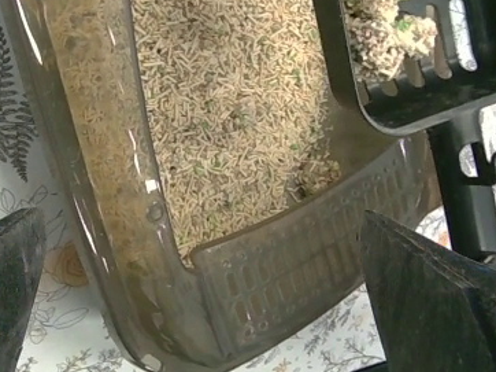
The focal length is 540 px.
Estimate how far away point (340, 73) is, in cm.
21.4
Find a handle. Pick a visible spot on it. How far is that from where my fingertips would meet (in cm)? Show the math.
Where the fingertips would meet: at (202, 225), depth ≈ 14.9 cm
Handle: at (469, 196), depth ≈ 23.0 cm
Ahead = object depth − fingertip depth = 23.0 − 14.9 = 8.1 cm
Right of the fingertips ≈ 11.4 cm
Down from the fingertips ≈ -0.2 cm
Distance = √(ahead² + right² + down²) = √(8.1² + 11.4² + (-0.2)²) = 14.0 cm
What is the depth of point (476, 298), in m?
0.086
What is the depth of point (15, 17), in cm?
19.1
